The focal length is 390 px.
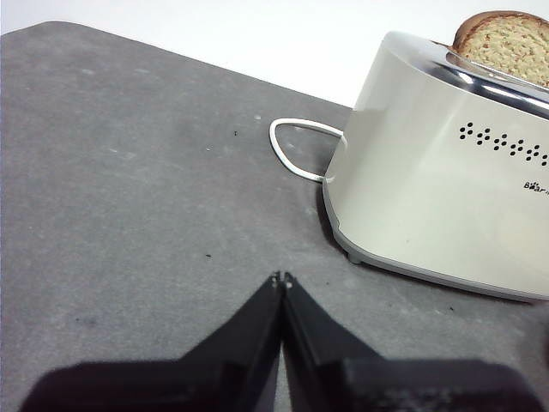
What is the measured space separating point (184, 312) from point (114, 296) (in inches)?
1.82

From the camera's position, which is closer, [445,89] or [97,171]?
[445,89]

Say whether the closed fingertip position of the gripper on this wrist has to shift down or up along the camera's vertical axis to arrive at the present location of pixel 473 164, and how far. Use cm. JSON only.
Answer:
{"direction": "up", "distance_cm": 5.8}

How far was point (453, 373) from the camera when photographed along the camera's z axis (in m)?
0.054

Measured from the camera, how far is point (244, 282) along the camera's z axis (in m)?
0.298

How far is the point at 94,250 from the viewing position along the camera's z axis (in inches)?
11.04

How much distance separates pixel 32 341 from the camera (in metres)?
0.215

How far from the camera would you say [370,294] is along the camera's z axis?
0.332 meters

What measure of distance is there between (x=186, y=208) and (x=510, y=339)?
1.009 feet

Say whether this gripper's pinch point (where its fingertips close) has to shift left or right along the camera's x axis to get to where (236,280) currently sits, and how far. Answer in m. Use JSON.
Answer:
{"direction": "left", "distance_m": 0.034}

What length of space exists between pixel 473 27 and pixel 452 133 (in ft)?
0.416

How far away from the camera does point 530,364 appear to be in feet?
1.054

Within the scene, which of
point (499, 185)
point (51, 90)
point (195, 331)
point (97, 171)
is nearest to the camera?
point (195, 331)

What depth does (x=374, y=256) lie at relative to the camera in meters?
0.340

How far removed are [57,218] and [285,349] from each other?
0.252 meters

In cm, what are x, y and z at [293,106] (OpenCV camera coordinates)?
(2.2, -17.4, 68.0)

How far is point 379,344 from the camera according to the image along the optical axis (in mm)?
290

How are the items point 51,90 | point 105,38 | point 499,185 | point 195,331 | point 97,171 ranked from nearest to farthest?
point 195,331, point 499,185, point 97,171, point 51,90, point 105,38

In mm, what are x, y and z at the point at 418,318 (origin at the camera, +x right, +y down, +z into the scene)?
(114, 93, 325)

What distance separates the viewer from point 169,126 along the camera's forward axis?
0.474 meters

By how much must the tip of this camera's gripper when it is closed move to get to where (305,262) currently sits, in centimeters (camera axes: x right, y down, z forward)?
(2.2, 2.2, 20.9)

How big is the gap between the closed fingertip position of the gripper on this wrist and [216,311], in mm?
150

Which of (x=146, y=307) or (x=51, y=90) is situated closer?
(x=146, y=307)

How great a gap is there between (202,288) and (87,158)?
18.6cm

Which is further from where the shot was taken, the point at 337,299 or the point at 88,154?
the point at 88,154

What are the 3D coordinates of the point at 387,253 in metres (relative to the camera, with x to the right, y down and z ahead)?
(0.092, 0.041, 0.337)

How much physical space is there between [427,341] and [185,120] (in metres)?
0.377
